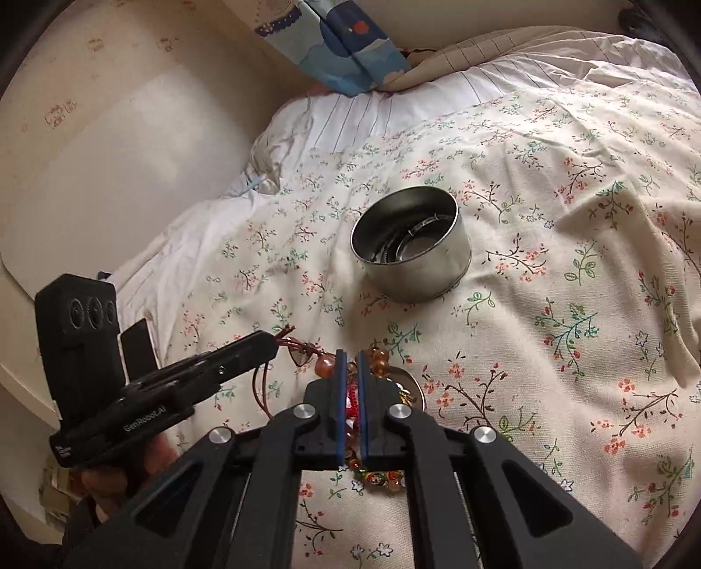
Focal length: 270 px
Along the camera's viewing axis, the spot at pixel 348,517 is 4.6 inches out.
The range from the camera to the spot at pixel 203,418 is 9.1 inches.
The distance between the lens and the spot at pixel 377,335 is 8.6 inches.
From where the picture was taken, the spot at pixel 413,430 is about 2.7 inches away.
